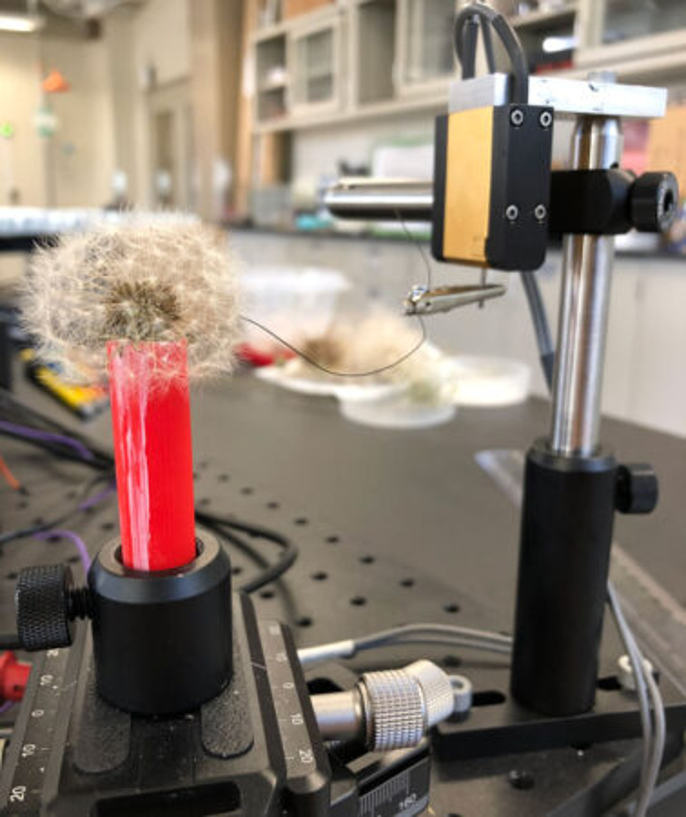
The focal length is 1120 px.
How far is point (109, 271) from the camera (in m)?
0.230
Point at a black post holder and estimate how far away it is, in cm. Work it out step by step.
Location: (162, 630)
Opposite edges: (149, 714), (204, 531)
Apparent span = sqrt((204 - 149)**2 + (714 - 531)**2) = 191 px
Physical span ~ 4.0 cm
Distance = focal length * physical span / apparent span = 1120 * 4.0 / 191 = 23.5 cm
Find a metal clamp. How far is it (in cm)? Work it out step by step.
Location: (449, 296)
Opposite edges: (405, 304), (505, 289)
Apparent span = sqrt((505 - 405)**2 + (304 - 289)**2) = 101 px
Physical span ~ 2.3 cm
Distance = focal length * physical span / apparent span = 1120 * 2.3 / 101 = 25.5 cm
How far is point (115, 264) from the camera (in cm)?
23.0
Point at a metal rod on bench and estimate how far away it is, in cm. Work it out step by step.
Location: (583, 305)
Opposite edges: (572, 454), (597, 120)
Apparent span = sqrt((597 - 572)**2 + (454 - 120)**2) = 335 px
Physical span ~ 8.0 cm
Distance = focal length * physical span / apparent span = 1120 * 8.0 / 335 = 26.7 cm
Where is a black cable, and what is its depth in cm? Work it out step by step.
Location: (539, 324)
Opposite edges: (529, 273), (550, 389)
Apparent span = sqrt((550 - 529)**2 + (389 - 273)**2) = 118 px
Physical span ~ 3.2 cm
Distance = focal length * physical span / apparent span = 1120 * 3.2 / 118 = 30.4 cm
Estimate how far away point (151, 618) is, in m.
0.232
